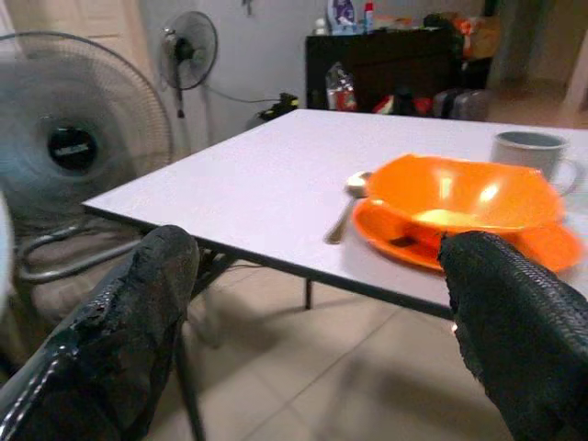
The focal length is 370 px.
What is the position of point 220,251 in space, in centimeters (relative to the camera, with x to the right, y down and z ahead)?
(-8.8, 4.1, 44.5)

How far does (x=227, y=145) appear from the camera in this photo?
0.765 meters

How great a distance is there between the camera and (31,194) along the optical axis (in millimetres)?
841

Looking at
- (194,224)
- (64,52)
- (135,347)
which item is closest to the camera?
(135,347)

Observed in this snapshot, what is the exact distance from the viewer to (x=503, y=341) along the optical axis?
0.073m

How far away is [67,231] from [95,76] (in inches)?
17.01

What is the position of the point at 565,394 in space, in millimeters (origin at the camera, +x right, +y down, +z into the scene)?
(45, 29, 61)

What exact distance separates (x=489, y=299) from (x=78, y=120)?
37.40 inches

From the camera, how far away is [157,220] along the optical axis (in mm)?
498

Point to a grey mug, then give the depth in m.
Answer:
(528, 150), 0.446 m

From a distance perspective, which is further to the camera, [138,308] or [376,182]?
[376,182]

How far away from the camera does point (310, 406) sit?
971 mm

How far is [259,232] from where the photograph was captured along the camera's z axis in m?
0.456

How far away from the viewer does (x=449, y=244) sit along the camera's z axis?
92mm

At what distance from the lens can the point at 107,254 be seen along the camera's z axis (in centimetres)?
90.9

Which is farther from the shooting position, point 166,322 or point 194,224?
point 194,224

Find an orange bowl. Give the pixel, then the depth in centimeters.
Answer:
(464,197), 42.8 centimeters

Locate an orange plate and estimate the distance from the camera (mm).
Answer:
(542,246), 373 mm

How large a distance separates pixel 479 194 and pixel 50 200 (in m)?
0.893

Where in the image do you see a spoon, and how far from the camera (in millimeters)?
(337, 231), 447 millimeters

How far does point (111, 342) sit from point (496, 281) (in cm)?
7.2
